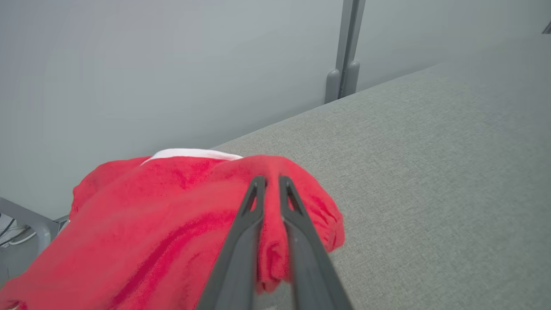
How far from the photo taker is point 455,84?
36.7 centimetres

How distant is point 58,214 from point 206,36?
639 mm

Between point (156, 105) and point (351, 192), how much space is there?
1.479 feet

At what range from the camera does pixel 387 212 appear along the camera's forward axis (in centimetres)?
23.1

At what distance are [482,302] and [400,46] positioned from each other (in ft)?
2.256

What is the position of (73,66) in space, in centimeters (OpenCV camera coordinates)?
(-35.6, -15.5, 37.3)

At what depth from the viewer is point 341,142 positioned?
304 mm

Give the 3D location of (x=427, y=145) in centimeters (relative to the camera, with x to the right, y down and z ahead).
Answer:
(19.5, -1.2, 28.1)

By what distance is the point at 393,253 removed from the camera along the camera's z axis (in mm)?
206

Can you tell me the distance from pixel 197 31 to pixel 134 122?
249 mm

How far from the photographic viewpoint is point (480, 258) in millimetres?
195

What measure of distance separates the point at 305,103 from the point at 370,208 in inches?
19.21

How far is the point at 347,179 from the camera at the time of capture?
0.262m

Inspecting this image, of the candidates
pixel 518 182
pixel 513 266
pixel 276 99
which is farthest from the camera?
pixel 276 99

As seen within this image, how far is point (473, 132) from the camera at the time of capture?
28.9 centimetres

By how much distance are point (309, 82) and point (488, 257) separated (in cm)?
52.9

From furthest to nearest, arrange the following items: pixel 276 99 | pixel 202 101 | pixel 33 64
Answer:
pixel 276 99
pixel 202 101
pixel 33 64

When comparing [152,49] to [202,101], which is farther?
[202,101]

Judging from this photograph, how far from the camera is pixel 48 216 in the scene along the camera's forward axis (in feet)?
1.935

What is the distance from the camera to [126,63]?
15.96 inches

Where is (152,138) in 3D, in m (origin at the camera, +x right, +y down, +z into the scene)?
(-0.304, -0.042, 0.544)

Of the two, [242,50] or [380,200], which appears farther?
[242,50]

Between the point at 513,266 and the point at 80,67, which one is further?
the point at 80,67
